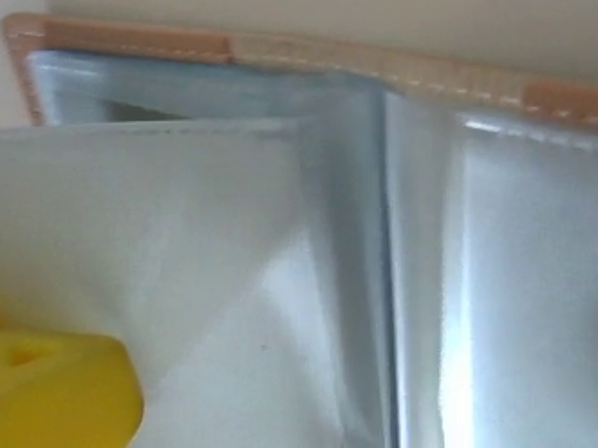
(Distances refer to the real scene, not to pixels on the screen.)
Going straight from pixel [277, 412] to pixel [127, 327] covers 24 mm.
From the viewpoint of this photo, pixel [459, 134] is 81 mm away.
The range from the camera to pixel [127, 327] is 100 mm.
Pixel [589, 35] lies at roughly 67 mm from the camera.
